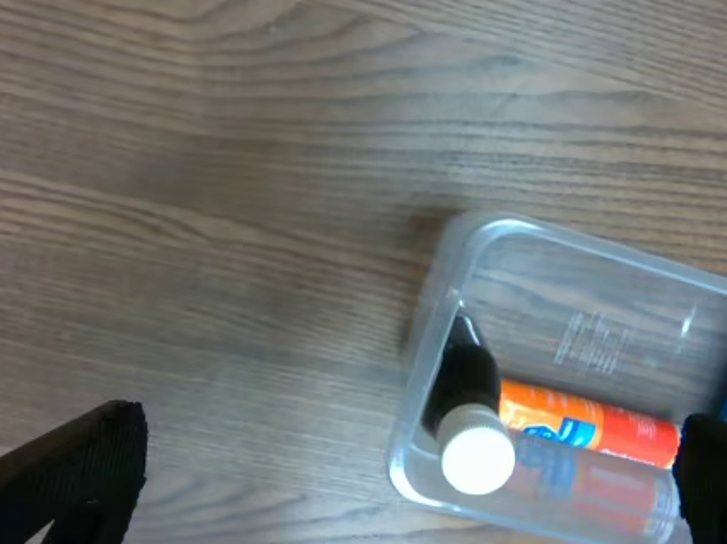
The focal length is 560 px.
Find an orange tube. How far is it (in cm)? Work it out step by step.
Pixel: (568, 418)
Endpoints: (581, 447), (593, 401)
Apparent span = √((593 − 581)² + (447 − 401)²) = 48 px
True span ≈ 2.8 cm
Depth = focal length × true span ÷ apparent span = 560 × 2.8 ÷ 48 = 32.7 cm
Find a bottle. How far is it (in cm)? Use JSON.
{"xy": [462, 423], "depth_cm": 22.5}
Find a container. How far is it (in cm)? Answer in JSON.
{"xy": [618, 327], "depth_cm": 34.1}
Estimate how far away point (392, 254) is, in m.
0.32
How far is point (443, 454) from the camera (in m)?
0.22
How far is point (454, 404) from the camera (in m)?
0.24
